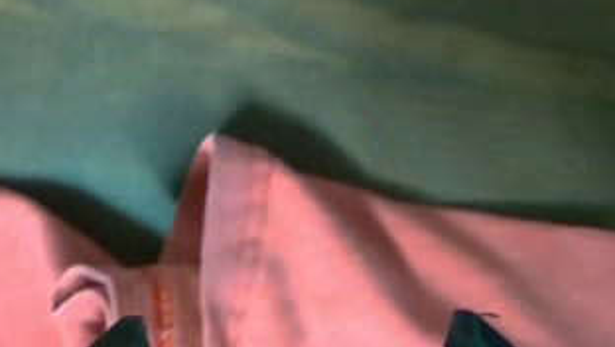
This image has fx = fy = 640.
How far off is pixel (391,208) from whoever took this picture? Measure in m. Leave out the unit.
0.226
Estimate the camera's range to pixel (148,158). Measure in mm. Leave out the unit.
222
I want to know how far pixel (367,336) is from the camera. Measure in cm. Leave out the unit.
21.2
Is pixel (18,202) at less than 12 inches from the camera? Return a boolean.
true
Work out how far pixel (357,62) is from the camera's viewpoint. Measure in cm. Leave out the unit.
22.4
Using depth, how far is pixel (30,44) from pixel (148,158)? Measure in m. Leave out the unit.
0.057
